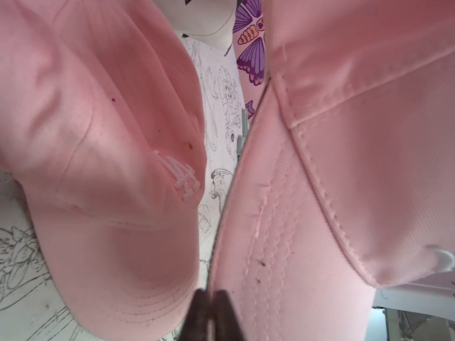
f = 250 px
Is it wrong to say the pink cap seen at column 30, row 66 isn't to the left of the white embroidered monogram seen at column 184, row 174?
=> yes
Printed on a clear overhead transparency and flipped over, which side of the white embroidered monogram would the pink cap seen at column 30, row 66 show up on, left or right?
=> right
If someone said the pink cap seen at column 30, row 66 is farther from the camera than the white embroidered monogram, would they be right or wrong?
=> wrong
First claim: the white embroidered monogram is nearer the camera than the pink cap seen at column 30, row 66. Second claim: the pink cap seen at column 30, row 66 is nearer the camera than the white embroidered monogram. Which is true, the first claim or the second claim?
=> the second claim
